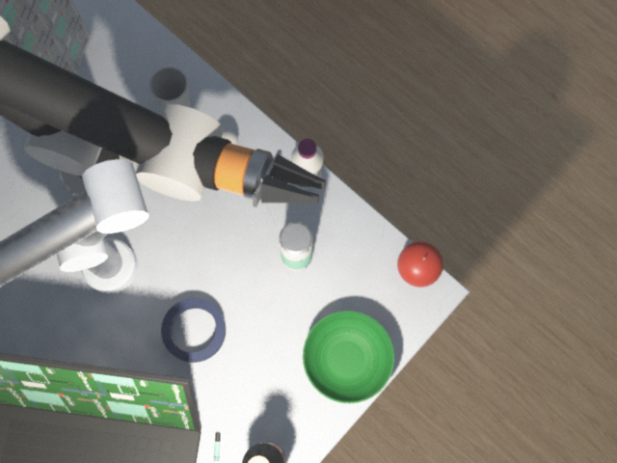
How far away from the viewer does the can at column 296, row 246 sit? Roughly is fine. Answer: The can at column 296, row 246 lies at roughly 113 centimetres from the camera.
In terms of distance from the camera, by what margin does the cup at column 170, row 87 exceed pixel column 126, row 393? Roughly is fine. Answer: Seen from the camera, the cup at column 170, row 87 lies further off than pixel column 126, row 393 by about 25 centimetres.
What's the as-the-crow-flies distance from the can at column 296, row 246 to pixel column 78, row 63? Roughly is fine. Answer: From the can at column 296, row 246 to pixel column 78, row 63 it is 57 centimetres.
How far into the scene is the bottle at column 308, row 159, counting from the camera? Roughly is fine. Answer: The camera sees the bottle at column 308, row 159 at a depth of 117 centimetres.
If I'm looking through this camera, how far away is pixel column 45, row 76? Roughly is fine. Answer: The camera is separated from pixel column 45, row 76 by 97 centimetres.
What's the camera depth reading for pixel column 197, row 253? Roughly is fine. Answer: The image puts pixel column 197, row 253 at a depth of 126 centimetres.
